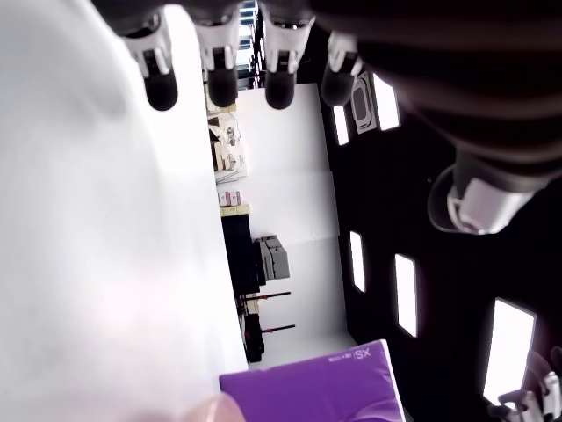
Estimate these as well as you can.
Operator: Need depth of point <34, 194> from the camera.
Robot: About 2.6 inches.
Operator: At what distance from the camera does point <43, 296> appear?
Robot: About 2.6 inches.
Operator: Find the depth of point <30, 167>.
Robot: About 2.6 inches.
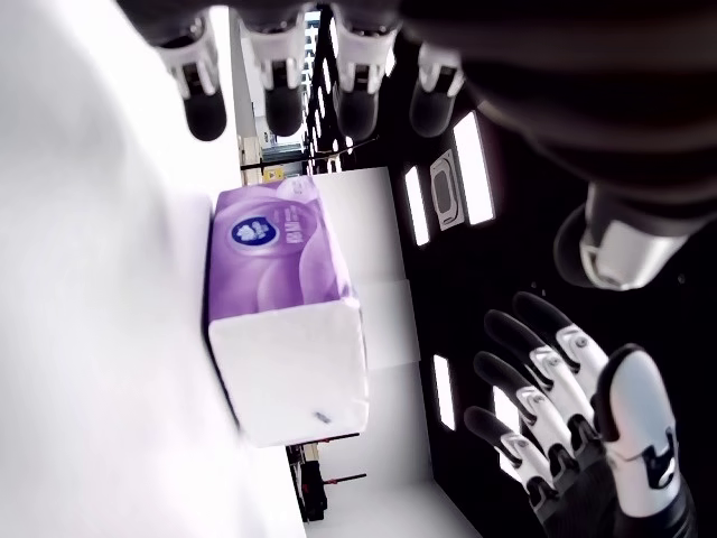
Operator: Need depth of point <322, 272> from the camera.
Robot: About 8.3 inches.
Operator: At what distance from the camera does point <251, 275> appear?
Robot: About 8.3 inches.
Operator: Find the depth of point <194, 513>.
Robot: About 4.7 inches.
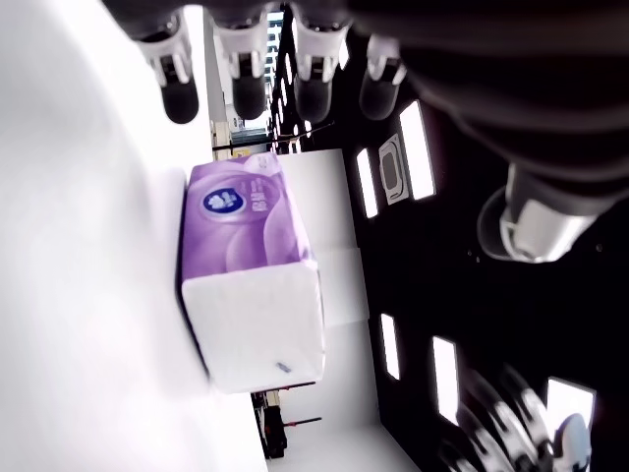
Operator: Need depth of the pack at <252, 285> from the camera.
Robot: About 7.5 inches.
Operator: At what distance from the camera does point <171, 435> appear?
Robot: About 5.0 inches.
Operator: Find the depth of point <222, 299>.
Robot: About 7.6 inches.
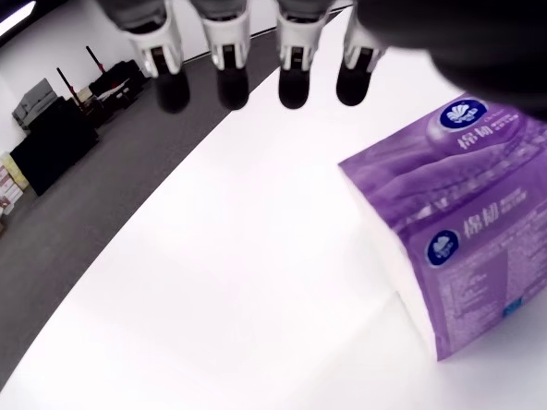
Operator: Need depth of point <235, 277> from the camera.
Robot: About 12.3 inches.
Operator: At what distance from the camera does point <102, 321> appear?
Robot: About 13.9 inches.
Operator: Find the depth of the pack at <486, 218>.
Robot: About 4.5 inches.
